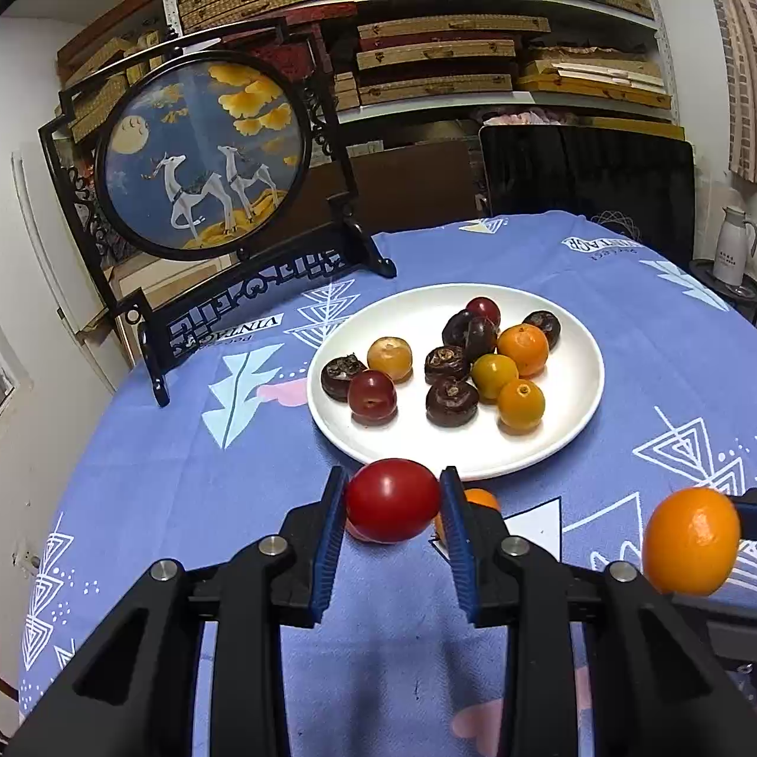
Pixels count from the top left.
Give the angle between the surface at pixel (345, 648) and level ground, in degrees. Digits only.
0
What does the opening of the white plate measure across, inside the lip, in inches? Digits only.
9.7
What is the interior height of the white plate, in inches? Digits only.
1.1
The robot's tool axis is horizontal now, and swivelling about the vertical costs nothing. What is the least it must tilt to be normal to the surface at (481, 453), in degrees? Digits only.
89
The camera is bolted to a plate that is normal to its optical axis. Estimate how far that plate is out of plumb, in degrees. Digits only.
38
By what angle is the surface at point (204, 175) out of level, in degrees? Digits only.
88
